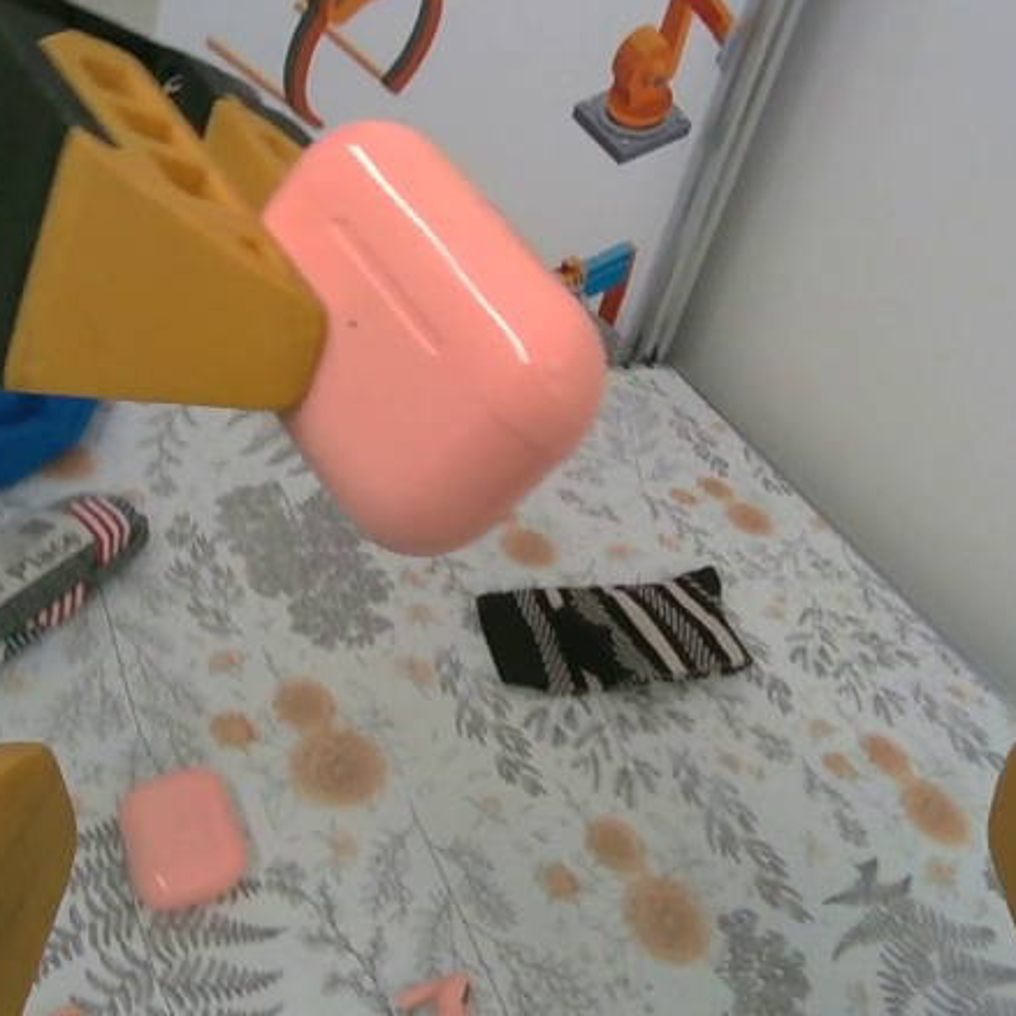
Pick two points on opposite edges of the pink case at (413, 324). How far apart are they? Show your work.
Real size ≈ 4.2 cm
Edge pixels: (292, 435), (513, 234)
Size in pixels = √((513 − 292)² + (435 − 234)²) = 299 px
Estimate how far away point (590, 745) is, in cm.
50.3
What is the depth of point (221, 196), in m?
0.132
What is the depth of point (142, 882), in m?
0.368
